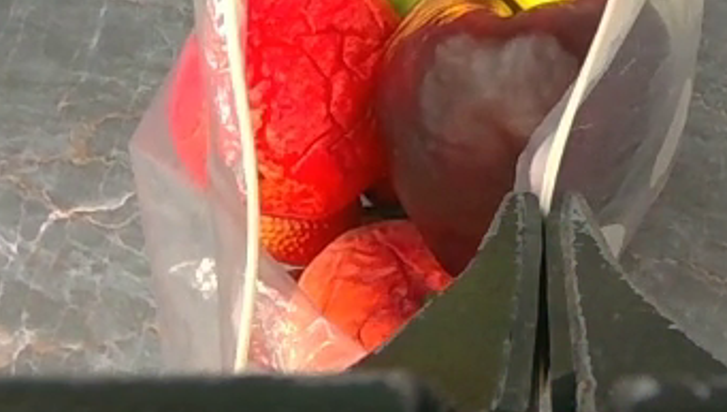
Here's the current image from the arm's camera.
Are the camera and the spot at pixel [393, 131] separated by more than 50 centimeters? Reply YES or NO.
NO
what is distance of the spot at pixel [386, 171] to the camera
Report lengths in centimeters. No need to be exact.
Estimated at 25 centimeters.
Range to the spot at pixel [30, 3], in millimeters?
Estimated at 443 millimeters.
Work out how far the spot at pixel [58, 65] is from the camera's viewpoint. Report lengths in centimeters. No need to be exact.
Maybe 43 centimeters.
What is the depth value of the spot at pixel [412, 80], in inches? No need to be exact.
It's about 8 inches away.
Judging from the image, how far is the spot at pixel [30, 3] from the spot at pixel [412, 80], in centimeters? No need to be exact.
Approximately 29 centimeters.
